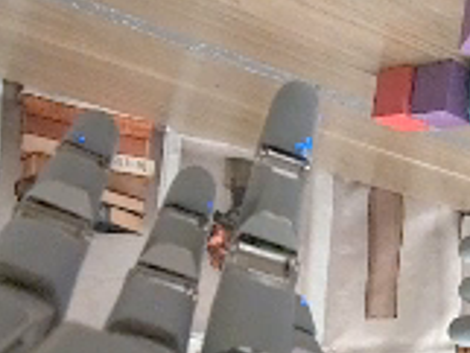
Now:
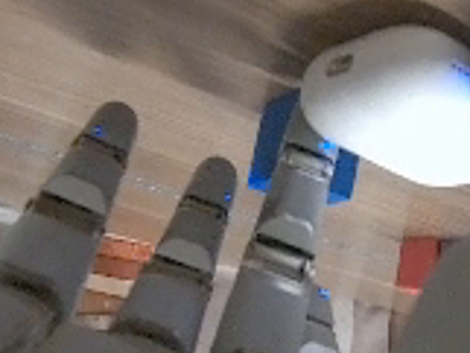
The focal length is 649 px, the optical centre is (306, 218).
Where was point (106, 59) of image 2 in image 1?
out of view
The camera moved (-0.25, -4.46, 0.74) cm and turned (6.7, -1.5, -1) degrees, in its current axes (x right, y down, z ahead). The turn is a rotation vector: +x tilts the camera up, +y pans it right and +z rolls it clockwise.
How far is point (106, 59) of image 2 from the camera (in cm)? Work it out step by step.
In image 1: out of view, so can't triangulate
Estimated depth ≈ 20.3 cm
